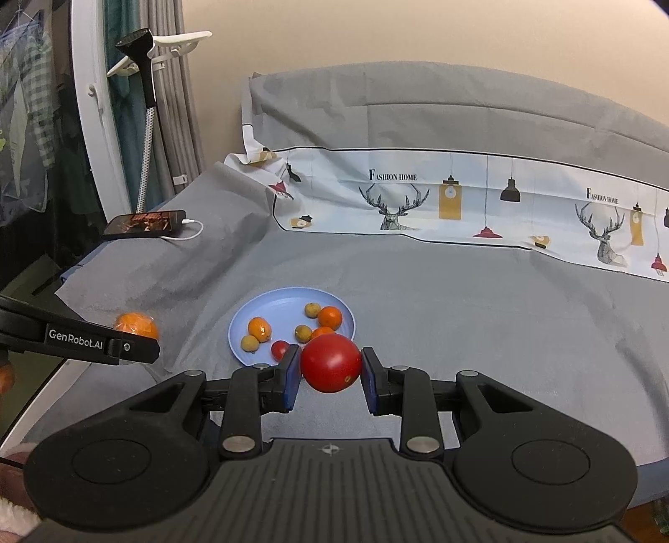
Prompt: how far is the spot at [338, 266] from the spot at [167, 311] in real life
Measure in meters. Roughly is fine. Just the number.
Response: 0.34

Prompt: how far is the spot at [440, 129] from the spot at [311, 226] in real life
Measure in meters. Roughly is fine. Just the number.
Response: 0.42

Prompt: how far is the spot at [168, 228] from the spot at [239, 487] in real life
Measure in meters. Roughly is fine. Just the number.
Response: 0.50

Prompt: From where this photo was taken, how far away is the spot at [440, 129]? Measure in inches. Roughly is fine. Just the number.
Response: 27

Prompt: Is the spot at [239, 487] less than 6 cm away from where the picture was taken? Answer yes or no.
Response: Yes.

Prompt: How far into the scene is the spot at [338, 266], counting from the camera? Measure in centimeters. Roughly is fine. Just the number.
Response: 64

